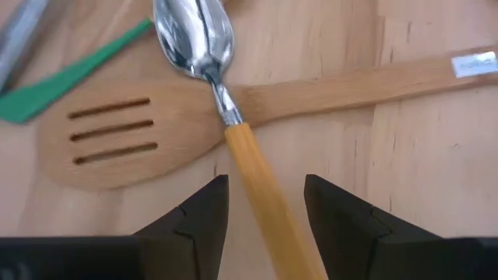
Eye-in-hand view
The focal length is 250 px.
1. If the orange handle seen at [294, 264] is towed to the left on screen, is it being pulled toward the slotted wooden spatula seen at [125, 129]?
Yes.
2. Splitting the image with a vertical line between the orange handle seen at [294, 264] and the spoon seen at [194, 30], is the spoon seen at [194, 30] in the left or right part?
Left.
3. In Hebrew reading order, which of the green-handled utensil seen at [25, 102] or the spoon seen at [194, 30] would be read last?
The green-handled utensil.
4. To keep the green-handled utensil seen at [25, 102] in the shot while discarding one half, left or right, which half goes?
Right.
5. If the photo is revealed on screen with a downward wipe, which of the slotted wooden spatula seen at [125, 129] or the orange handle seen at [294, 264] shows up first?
The slotted wooden spatula.
